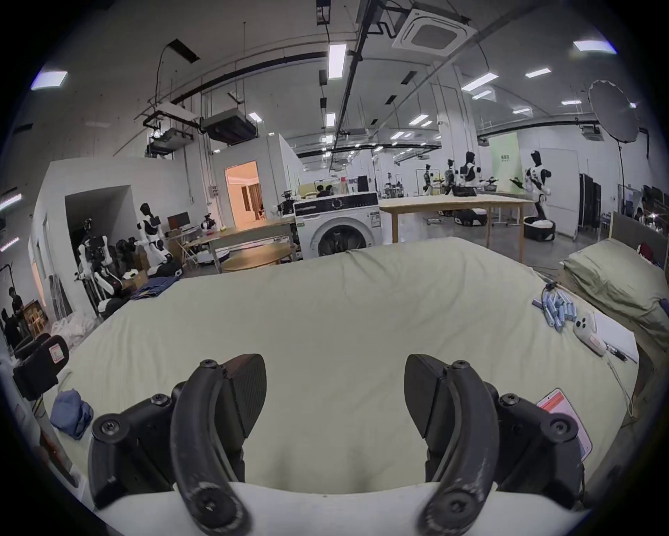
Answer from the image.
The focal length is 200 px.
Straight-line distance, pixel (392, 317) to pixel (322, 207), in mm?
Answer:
around 1005 mm
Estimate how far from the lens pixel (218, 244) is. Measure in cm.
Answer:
around 149.4 cm
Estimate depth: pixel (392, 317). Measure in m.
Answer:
around 0.450 m
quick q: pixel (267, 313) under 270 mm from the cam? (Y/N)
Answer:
N
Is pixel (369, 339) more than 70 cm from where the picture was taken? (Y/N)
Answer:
N
